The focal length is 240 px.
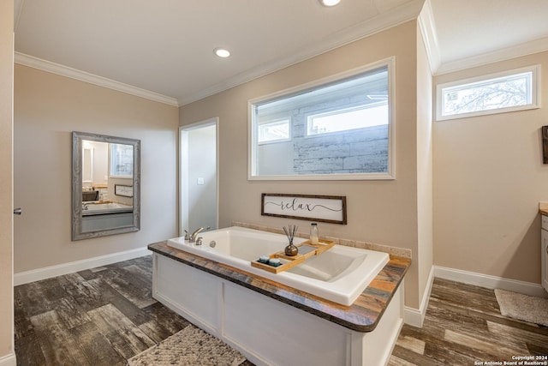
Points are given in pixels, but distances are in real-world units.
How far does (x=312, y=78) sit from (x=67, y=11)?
2164mm

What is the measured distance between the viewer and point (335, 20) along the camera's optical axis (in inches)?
80.8

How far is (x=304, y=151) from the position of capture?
3.33 meters

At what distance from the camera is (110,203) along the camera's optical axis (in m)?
3.36

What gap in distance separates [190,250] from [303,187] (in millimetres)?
1271

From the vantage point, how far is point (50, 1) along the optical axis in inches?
72.1

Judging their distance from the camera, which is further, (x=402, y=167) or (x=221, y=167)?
(x=221, y=167)

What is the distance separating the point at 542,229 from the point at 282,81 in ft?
9.70

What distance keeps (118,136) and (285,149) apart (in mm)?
2356

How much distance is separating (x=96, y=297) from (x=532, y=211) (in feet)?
14.4

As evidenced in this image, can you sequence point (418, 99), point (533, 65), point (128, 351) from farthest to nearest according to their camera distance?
1. point (533, 65)
2. point (418, 99)
3. point (128, 351)

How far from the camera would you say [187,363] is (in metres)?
1.54

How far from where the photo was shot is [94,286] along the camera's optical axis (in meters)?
2.63

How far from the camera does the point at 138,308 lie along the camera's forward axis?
221 cm

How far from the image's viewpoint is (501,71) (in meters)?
2.51

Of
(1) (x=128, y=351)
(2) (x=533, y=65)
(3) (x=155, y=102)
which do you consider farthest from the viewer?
(3) (x=155, y=102)

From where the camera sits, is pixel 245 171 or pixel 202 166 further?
pixel 202 166

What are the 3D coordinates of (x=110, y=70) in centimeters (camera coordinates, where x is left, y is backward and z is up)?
(202, -298, 138)

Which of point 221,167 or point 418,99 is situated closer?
point 418,99

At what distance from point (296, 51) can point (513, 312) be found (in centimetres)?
313

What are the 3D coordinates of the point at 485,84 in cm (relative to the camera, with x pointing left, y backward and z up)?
(-230, -263, 108)

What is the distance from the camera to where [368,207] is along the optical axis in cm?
214

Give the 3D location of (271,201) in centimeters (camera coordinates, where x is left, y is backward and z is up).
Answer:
(4, -283, -22)
